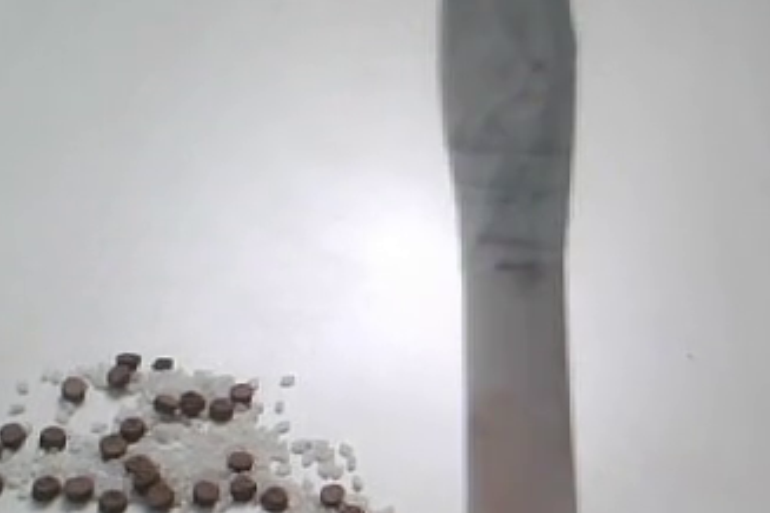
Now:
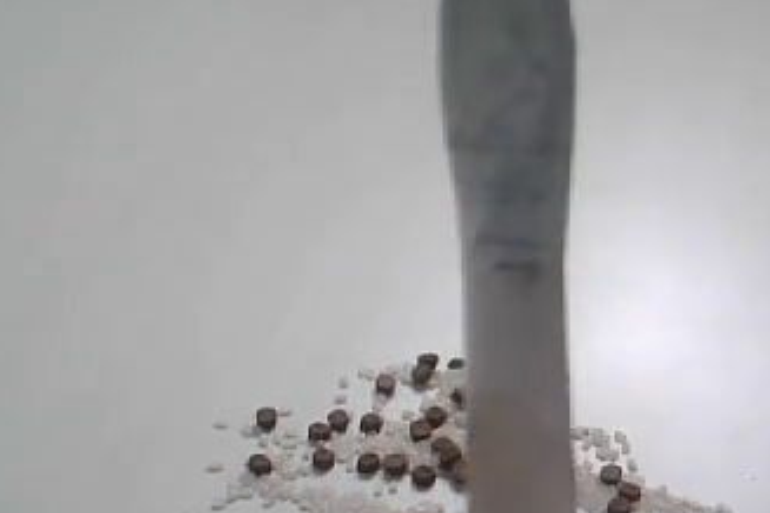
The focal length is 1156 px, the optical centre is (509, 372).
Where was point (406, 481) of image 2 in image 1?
[91, 510]
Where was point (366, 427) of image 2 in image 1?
[46, 443]
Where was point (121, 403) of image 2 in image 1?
out of view
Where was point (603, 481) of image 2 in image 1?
[324, 503]
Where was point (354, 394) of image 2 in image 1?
[34, 402]
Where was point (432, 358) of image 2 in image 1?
[132, 359]
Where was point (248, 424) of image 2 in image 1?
out of view
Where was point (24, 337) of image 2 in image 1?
out of view
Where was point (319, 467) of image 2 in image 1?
out of view
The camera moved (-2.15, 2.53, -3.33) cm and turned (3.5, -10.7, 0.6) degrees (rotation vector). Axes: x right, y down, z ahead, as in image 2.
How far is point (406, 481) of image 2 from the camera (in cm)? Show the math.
In image 1: (91, 510)
Lens distortion: small
Without the rotation = (91, 510) rotated by (-3.5, 10.7, -0.6) degrees = (321, 577)
Shift in y = 577 - 481 = 96 px
Pixels from centre = 577 - 372 = 205 px
Depth = (focal length × move down - pixels from centre × move ahead) / shift = (1156 × 2.53 - 205 × (-3.33)) / 96 = (2924.68 - (-682.65)) / 96 = 3607.33 / 96 = 37.6 cm
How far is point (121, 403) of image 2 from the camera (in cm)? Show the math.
In image 1: out of view, so can't triangulate
Estimated depth ≈ 40.0 cm
